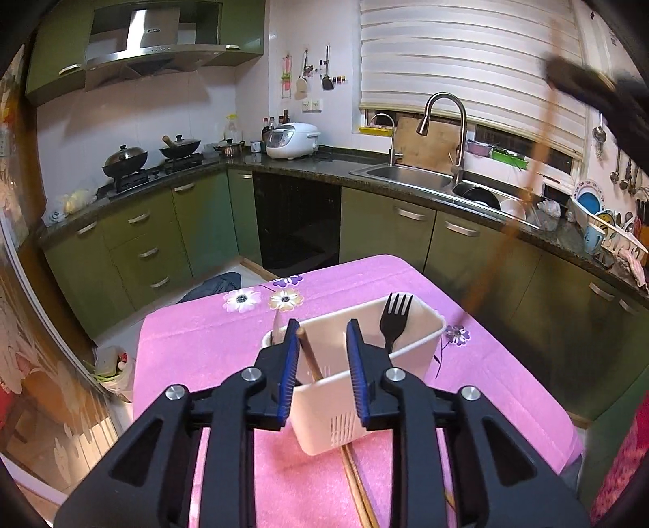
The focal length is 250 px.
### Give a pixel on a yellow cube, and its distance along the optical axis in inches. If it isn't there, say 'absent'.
absent

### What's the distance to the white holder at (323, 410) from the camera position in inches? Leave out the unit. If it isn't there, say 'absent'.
6.6

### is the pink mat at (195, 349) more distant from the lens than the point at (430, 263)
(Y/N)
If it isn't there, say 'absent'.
N

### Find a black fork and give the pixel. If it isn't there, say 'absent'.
(394, 321)

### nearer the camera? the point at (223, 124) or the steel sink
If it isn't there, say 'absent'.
steel sink

